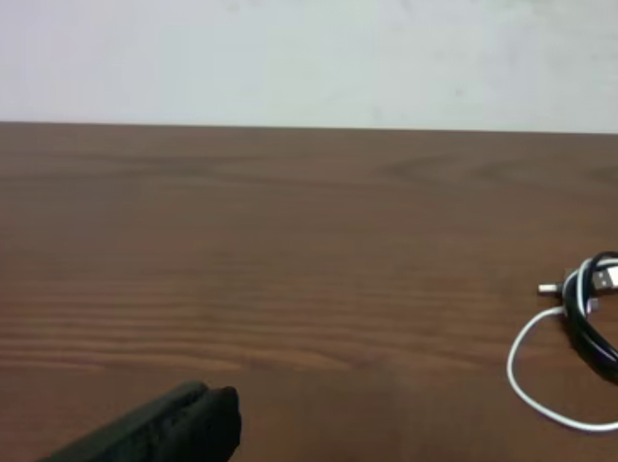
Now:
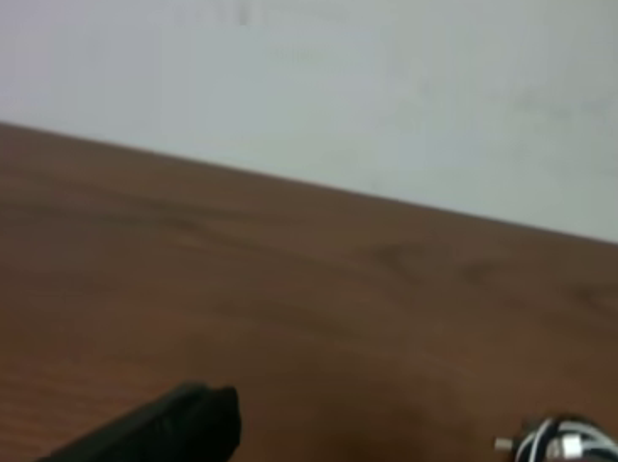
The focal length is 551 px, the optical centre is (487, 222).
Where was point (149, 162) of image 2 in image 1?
[149, 132]
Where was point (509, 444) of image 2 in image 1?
[553, 287]
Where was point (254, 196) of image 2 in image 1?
[257, 144]
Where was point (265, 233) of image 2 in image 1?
[274, 168]
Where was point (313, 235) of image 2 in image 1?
[321, 164]
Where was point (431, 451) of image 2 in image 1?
[474, 306]
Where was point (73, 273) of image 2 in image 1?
[88, 219]
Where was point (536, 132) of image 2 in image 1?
[523, 28]
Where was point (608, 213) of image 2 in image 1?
[611, 103]
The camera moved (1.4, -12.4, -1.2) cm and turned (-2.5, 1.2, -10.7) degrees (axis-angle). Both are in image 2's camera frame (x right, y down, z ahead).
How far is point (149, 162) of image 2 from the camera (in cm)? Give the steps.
In image 1: (149, 132)
Lens distortion: small
Corrected for the turn = (149, 132) rotated by (2.5, -1.2, 10.7) degrees = (155, 42)
Parallax in y = 42 - 162 = -120 px
Pixels from centre = 42 - 222 = -180 px
Depth = (focal length × move down - pixels from centre × move ahead) / parallax = (551 × (-12.4) - (-180) × (-1.2)) / (-120) = (-6832.4 - 216) / (-120) = -7048.4 / (-120) = 58.7 cm
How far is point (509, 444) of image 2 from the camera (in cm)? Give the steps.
In image 1: (553, 287)
Lens distortion: small
Corrected for the turn = (553, 287) rotated by (2.5, -1.2, 10.7) degrees = (530, 273)
Parallax in y = 273 - 444 = -171 px
Pixels from centre = 273 - 222 = 51 px
Depth = (focal length × move down - pixels from centre × move ahead) / parallax = (551 × (-12.4) - 51 × (-1.2)) / (-171) = (-6832.4 - (-61.2)) / (-171) = -6771.2 / (-171) = 39.6 cm
